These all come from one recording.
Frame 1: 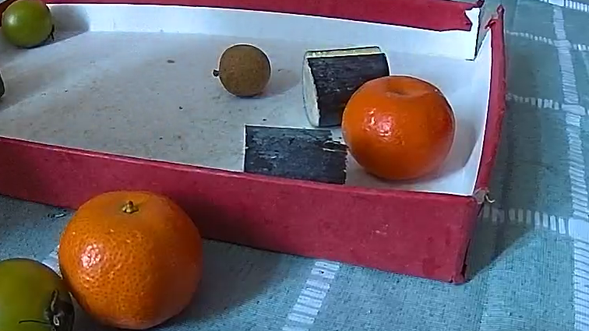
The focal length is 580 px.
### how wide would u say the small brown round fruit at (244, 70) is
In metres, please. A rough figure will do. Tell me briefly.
0.03 m, roughly.

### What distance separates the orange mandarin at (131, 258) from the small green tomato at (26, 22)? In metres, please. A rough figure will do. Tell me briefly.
Somewhere around 0.26 m.

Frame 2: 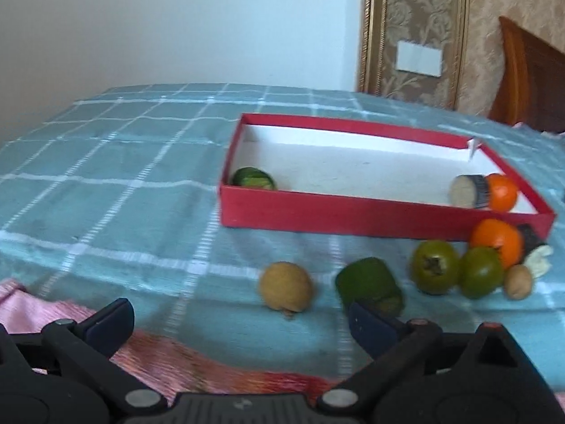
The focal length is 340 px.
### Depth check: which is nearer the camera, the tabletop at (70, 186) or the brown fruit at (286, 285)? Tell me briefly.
The brown fruit is in front.

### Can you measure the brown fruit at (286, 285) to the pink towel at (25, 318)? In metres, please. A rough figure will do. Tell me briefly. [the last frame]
Roughly 0.14 m.

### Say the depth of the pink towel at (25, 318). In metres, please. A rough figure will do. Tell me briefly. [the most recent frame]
I'd estimate 0.15 m.

